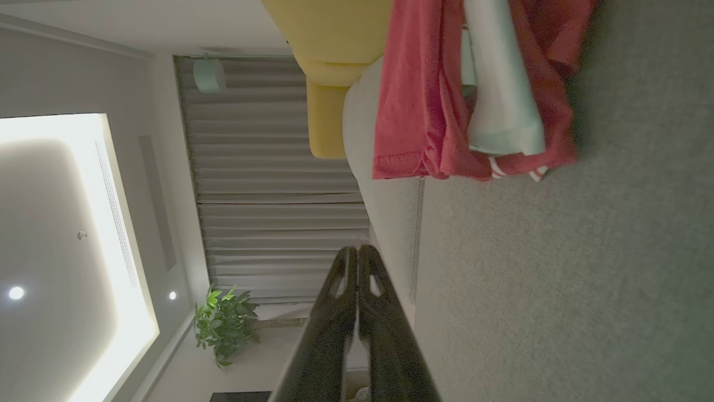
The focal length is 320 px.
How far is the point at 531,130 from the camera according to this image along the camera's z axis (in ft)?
0.469

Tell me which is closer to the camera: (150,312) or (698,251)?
(698,251)

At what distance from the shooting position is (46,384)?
82.43 inches

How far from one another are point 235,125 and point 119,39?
1.272 m

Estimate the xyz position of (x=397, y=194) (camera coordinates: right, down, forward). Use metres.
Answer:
(0.082, -0.012, 0.656)

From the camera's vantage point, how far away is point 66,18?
1.865 meters

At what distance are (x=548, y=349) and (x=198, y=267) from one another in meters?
4.368

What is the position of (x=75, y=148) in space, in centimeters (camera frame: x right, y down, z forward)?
(-223.0, -41.7, 253.1)

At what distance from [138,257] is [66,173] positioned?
99.2cm

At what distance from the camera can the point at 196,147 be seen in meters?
3.632

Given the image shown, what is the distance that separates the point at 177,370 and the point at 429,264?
371.3cm

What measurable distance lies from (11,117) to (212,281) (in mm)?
2670

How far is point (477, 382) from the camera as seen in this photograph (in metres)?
0.224

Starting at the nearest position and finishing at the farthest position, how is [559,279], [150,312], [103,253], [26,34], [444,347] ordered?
[559,279] → [444,347] → [26,34] → [103,253] → [150,312]

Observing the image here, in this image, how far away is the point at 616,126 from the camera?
12.7 centimetres

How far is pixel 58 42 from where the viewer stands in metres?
2.239

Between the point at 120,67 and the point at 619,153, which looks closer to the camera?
the point at 619,153

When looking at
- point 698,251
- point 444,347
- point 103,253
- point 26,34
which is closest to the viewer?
point 698,251

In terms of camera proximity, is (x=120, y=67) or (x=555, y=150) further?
(x=120, y=67)

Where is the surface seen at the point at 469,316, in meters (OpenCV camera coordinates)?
(0.086, 0.089, 0.241)

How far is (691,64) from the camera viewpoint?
0.101 metres

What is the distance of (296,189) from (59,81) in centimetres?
221.3

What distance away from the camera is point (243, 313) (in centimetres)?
332.1
